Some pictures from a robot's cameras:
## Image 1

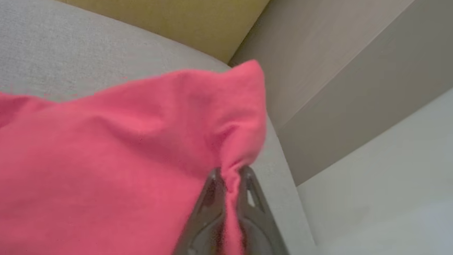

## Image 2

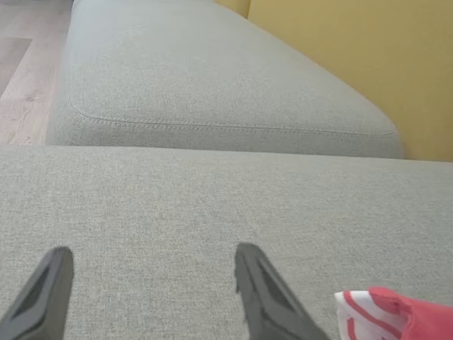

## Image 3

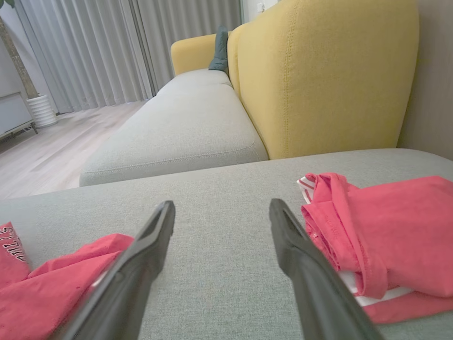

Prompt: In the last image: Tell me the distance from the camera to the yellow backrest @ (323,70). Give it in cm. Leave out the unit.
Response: 51.0

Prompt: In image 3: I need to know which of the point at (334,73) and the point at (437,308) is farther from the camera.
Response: point at (334,73)

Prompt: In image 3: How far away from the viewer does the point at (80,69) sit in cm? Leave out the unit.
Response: 350.1

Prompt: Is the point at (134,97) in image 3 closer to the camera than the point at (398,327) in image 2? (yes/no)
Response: no

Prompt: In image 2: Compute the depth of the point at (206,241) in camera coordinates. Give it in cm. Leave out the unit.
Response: 28.0

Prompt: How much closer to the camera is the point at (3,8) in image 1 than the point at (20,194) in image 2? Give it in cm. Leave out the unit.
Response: 5.9

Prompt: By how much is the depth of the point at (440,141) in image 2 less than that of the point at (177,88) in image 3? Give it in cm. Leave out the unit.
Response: 92.3

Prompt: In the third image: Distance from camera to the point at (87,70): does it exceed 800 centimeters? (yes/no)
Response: no

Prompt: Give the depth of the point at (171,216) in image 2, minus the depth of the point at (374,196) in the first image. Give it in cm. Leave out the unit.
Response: -21.2

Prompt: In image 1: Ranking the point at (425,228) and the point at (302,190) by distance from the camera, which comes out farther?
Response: point at (302,190)

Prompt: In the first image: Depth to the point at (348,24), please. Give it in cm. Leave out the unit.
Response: 34.1

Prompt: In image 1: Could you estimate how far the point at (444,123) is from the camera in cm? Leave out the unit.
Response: 43.6

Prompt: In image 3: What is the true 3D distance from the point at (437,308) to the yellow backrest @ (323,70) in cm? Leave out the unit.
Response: 46.0

